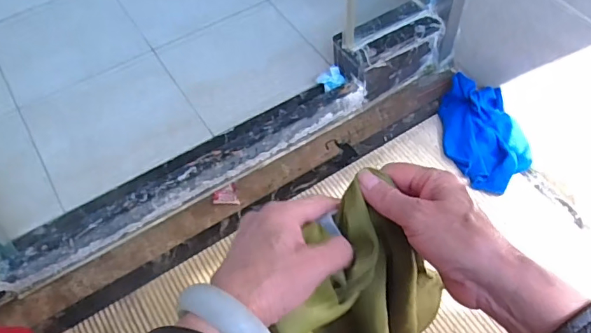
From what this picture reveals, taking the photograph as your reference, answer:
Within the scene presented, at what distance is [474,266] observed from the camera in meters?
0.267

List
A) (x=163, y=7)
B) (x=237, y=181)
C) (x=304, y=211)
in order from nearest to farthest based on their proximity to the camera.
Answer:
(x=304, y=211) → (x=237, y=181) → (x=163, y=7)

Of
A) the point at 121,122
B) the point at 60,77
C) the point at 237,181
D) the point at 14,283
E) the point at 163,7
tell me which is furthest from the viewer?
the point at 163,7

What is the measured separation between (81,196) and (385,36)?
2.103 feet

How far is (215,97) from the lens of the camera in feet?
3.355

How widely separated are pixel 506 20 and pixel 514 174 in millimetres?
275

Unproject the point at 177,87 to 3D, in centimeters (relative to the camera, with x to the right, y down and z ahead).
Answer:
(-25.0, -16.8, 105.6)

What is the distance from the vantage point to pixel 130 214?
813mm

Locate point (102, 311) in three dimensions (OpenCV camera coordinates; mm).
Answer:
(-294, 222, 746)

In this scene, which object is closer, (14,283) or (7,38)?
(14,283)

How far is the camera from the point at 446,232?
0.911ft

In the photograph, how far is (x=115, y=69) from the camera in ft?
3.692

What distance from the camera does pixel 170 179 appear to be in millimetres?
832

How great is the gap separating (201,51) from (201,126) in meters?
0.252

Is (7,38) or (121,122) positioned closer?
(121,122)

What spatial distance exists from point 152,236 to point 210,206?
0.353 ft

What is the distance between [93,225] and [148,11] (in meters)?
0.676

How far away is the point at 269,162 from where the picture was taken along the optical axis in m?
0.919

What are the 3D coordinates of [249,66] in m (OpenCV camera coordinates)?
(-0.101, -0.221, 1.084)

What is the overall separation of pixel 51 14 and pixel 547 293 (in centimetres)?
135.9

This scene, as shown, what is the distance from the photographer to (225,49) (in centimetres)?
113.4

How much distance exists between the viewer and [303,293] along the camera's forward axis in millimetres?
284

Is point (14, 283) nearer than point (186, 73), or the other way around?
point (14, 283)
